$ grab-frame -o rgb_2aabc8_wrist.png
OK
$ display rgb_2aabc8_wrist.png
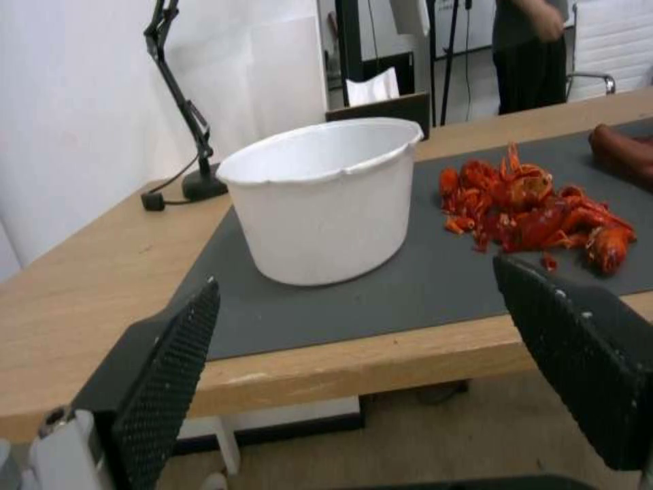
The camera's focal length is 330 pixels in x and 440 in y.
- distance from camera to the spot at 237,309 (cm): 33
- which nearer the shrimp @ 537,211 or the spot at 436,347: spot at 436,347
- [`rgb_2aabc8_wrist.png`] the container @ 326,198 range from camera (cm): 30
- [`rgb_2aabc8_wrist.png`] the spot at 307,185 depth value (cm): 29
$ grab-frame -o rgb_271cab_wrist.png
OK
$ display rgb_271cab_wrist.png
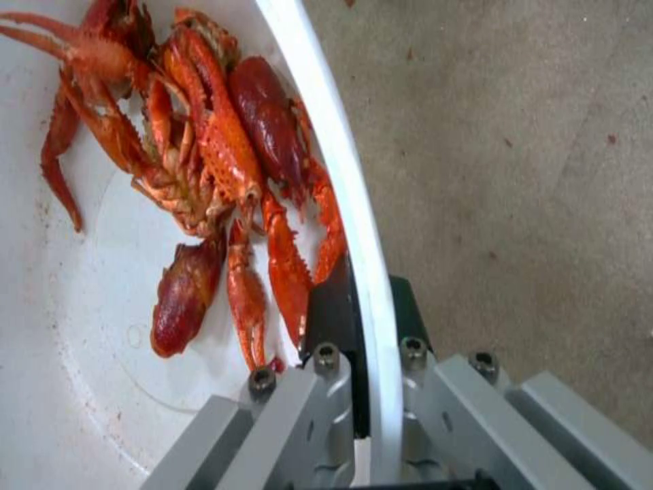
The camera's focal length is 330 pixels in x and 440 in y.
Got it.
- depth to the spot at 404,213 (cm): 68
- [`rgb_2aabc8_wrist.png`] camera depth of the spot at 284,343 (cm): 28
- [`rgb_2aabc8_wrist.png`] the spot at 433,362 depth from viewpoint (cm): 25
